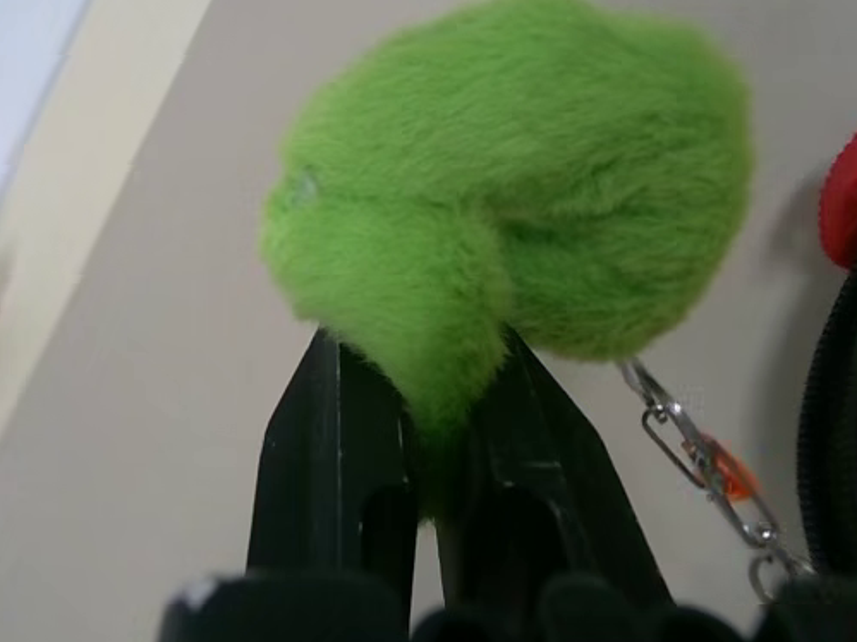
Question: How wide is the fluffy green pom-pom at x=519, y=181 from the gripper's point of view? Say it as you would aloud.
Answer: Fifty-four millimetres.

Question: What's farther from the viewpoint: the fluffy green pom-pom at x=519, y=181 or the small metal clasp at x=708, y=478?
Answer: The small metal clasp.

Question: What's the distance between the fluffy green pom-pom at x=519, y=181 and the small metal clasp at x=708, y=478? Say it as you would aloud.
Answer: Ninety-three millimetres.

